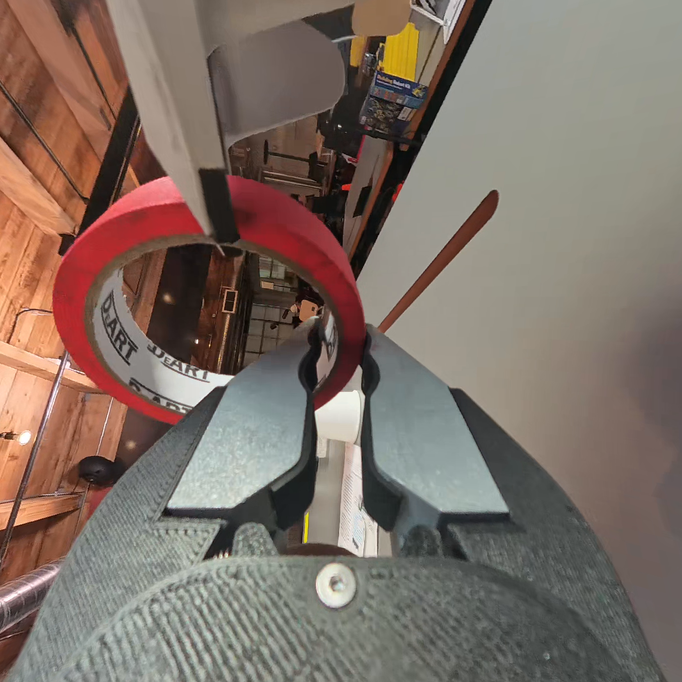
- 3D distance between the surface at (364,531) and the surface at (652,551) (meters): 0.359
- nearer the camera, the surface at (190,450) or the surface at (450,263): surface at (190,450)
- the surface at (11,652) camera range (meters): 2.703
